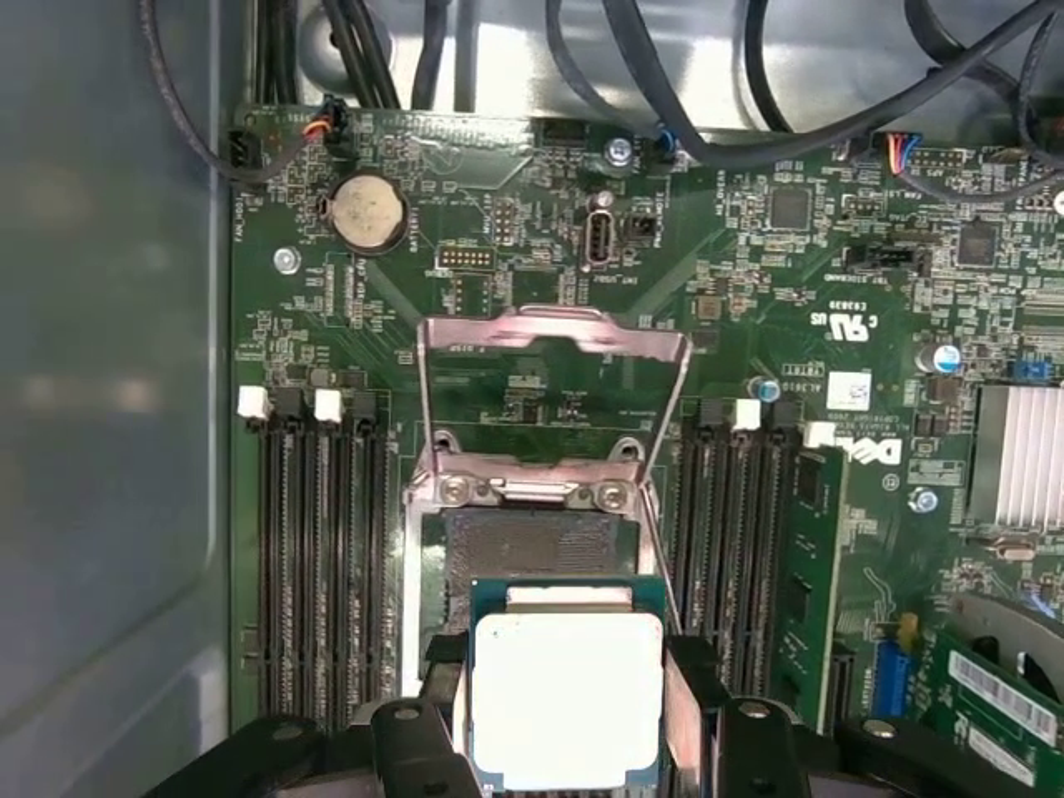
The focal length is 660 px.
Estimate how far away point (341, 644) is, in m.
0.201
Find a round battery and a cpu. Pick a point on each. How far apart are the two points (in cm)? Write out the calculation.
Round battery: at (368, 210), depth ≈ 18.6 cm
Cpu: at (566, 700), depth ≈ 14.3 cm
Gap across the image ≈ 13.2 cm
Depth gap = 18.6 − 14.3 = 4.3 cm
Total distance = √(gap across the image² + depth gap²) = √(13.2² + 4.3²) = 13.9 cm
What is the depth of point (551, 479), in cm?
18.9
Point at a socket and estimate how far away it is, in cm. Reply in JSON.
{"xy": [524, 551], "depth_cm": 19.9}
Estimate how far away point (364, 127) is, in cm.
18.9
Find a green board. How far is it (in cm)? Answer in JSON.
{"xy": [782, 318], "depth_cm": 19.8}
